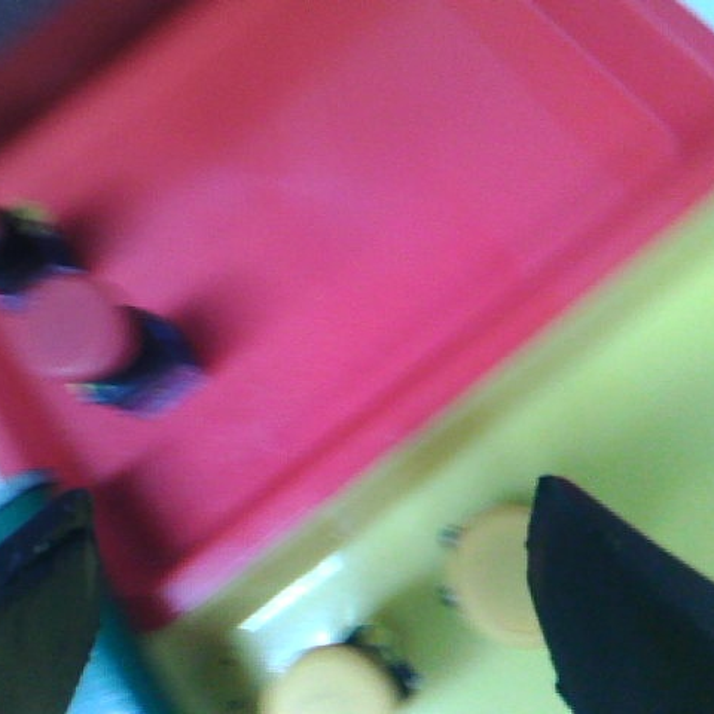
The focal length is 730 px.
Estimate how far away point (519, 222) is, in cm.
30.1
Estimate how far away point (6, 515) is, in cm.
24.0
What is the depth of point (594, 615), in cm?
9.3
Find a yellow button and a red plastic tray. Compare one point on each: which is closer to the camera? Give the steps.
Yellow button: at (335, 680), depth ~ 20.7 cm
Red plastic tray: at (362, 194), depth ~ 31.9 cm
Depths: 20.7 < 31.9
Closer: yellow button
